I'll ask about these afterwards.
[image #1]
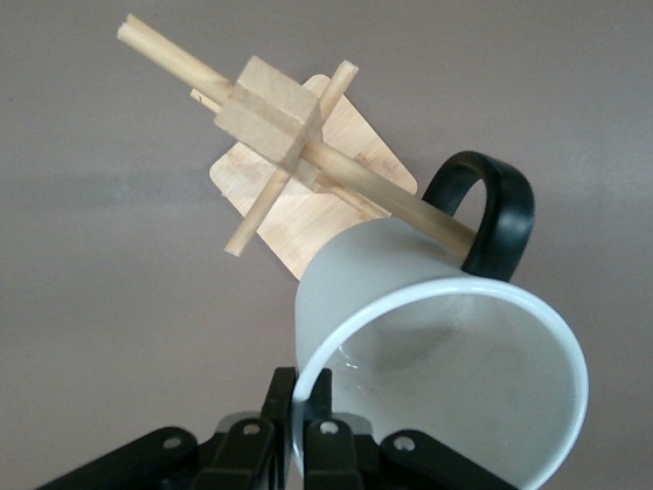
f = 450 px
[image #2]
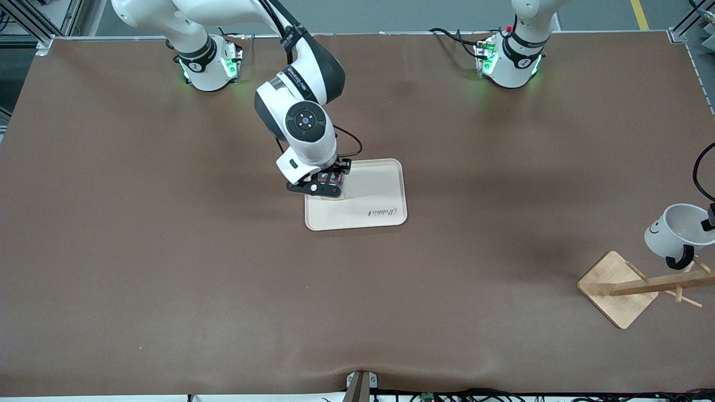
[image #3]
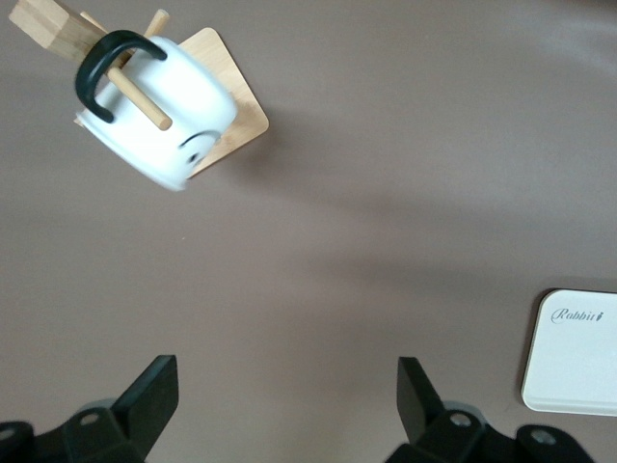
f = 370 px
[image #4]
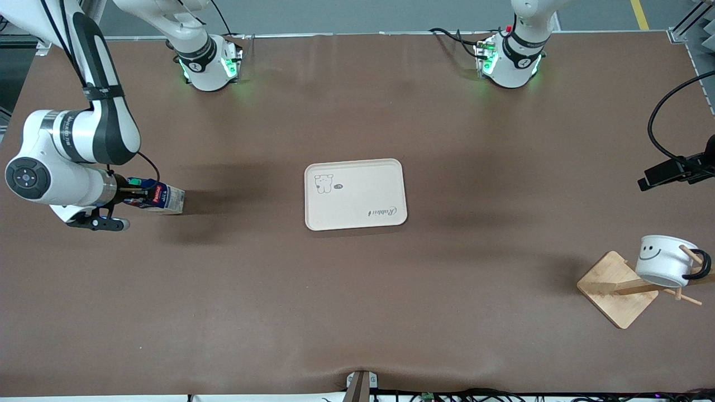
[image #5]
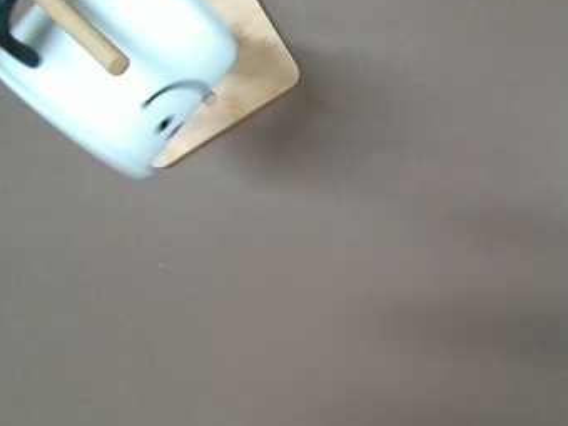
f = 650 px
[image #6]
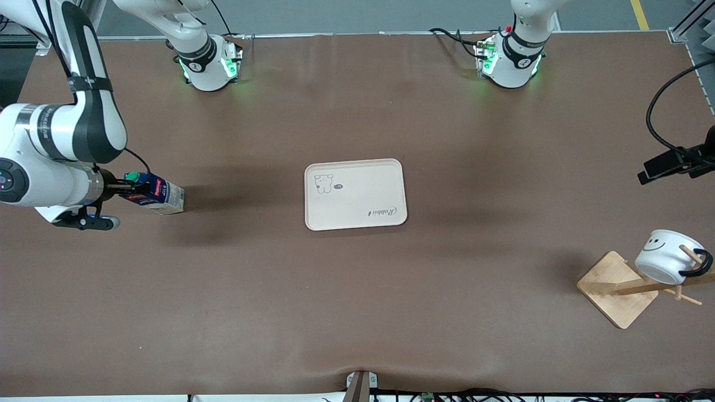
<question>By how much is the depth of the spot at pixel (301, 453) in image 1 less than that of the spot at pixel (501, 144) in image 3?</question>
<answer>433 millimeters.</answer>
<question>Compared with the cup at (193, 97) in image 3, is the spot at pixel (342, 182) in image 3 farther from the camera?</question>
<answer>Yep.</answer>
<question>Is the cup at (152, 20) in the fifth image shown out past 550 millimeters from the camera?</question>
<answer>Nope.</answer>
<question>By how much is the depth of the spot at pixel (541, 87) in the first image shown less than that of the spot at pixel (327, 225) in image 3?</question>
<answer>118 millimeters.</answer>
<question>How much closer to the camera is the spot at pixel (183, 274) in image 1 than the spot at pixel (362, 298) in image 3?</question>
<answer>117 millimeters.</answer>
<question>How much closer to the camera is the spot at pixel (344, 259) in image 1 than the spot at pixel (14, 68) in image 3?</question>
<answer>353 millimeters.</answer>
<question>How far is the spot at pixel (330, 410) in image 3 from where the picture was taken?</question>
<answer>About 640 millimeters.</answer>
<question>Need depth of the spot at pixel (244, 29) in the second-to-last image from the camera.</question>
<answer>About 583 millimeters.</answer>
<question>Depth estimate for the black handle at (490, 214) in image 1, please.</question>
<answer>About 129 millimeters.</answer>
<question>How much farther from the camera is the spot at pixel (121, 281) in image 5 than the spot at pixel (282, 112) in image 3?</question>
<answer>83 millimeters.</answer>
